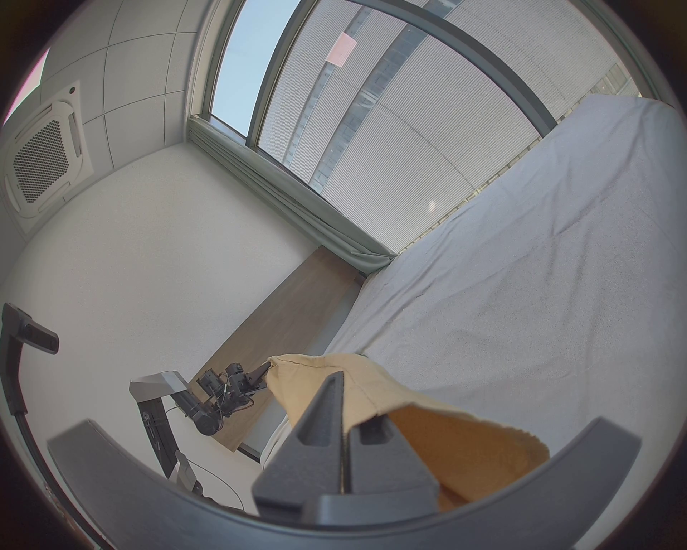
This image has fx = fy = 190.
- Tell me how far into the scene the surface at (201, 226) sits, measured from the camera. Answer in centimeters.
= 116.4
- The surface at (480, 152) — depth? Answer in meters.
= 0.777
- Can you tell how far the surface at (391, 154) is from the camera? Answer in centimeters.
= 102.4
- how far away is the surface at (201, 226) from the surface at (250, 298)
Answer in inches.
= 27.4
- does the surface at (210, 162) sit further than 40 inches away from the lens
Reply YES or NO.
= YES
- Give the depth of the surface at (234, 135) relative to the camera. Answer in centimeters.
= 137.1
